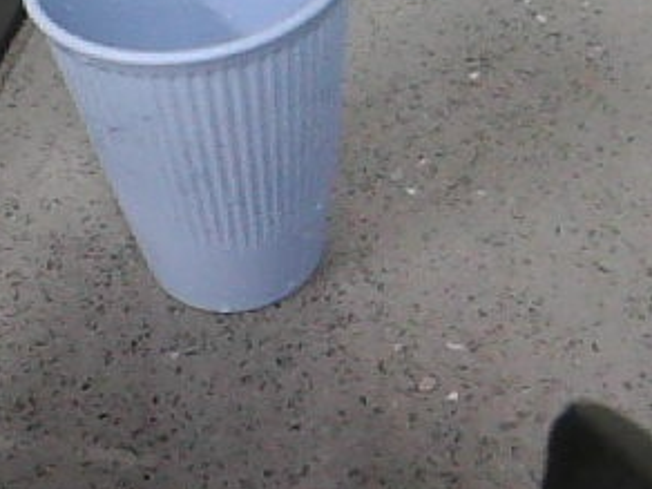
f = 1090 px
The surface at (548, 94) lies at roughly 38.0 cm from the camera.
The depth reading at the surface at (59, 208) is 35.6 cm.
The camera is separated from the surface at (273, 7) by 30.2 cm.
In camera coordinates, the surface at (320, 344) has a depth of 31.2 cm.
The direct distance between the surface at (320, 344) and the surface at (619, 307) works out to 8.4 cm.
